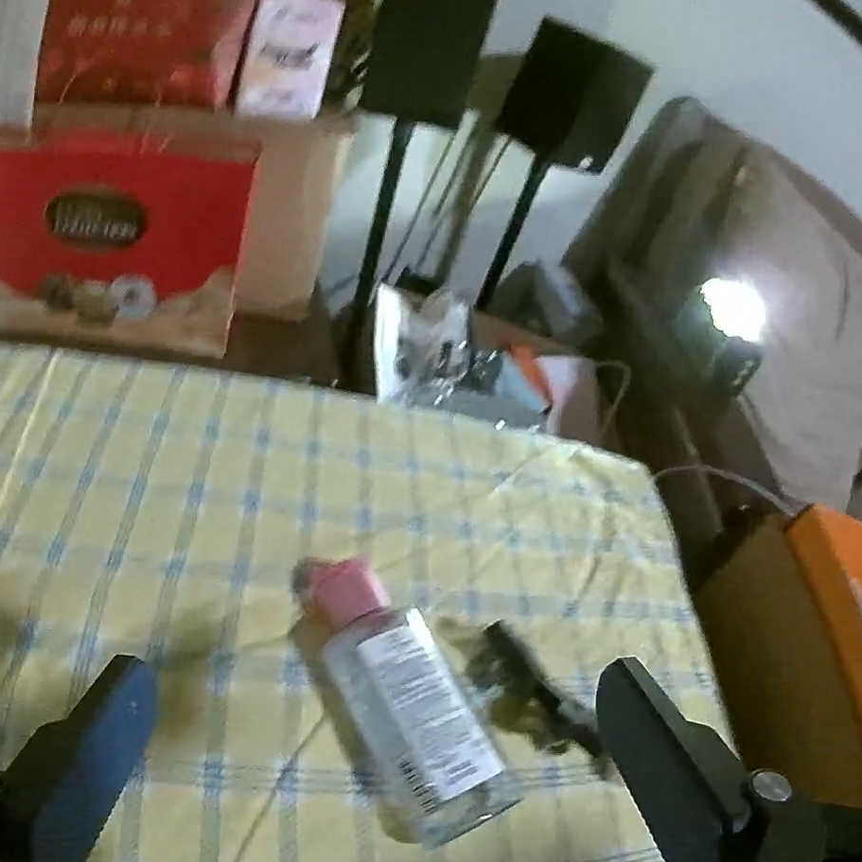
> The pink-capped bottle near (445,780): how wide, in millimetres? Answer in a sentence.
A grasp on the pink-capped bottle near (445,780) requires a jaw opening of about 42 millimetres.
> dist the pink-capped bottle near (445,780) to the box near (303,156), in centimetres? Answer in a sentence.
Taking depth into account, the pink-capped bottle near (445,780) and the box near (303,156) are 61.7 centimetres apart.
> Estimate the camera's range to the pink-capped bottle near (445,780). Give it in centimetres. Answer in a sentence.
The pink-capped bottle near (445,780) is at a depth of 19.0 centimetres.
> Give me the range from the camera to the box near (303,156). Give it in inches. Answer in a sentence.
The camera sees the box near (303,156) at a depth of 22.2 inches.
